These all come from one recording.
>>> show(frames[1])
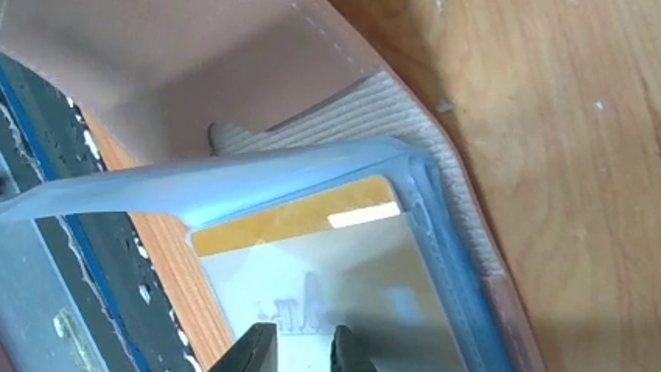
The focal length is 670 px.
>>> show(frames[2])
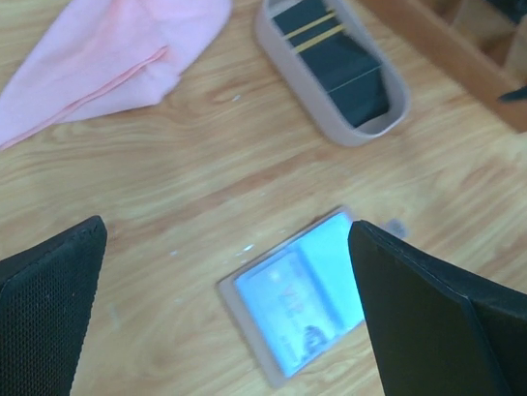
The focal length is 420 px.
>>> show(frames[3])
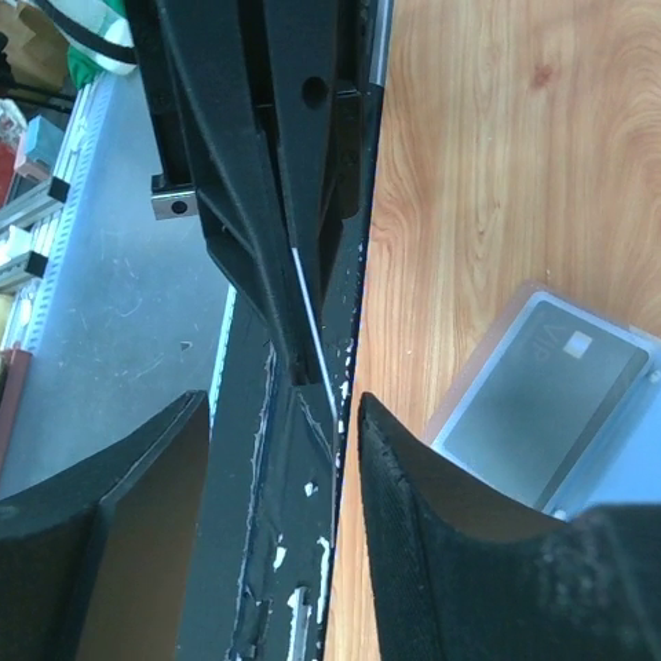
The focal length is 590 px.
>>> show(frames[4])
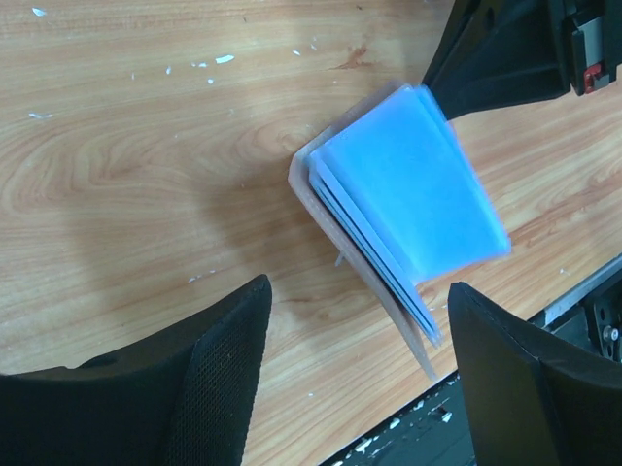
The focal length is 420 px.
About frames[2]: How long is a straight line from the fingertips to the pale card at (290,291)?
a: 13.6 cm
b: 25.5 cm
b

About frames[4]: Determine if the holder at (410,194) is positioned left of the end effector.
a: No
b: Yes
a

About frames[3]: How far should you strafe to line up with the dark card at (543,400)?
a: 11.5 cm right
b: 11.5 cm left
a

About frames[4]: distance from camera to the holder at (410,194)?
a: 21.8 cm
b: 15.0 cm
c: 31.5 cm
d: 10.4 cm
a

